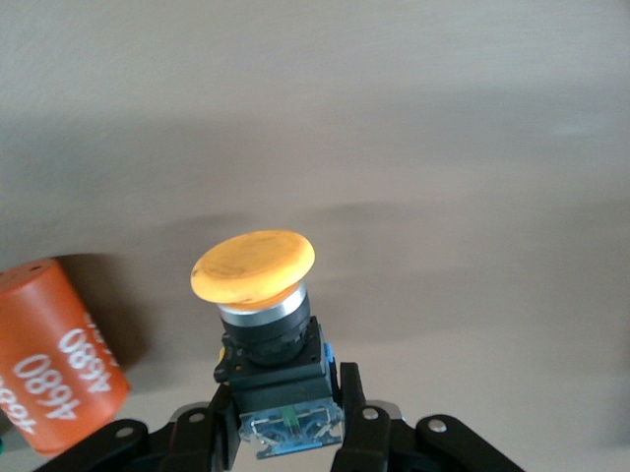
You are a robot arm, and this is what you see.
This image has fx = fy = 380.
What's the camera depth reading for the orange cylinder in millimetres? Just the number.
169
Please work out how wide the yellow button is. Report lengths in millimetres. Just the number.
35
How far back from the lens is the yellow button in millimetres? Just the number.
113
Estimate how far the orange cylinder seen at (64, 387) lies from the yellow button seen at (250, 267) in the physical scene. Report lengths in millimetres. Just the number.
124
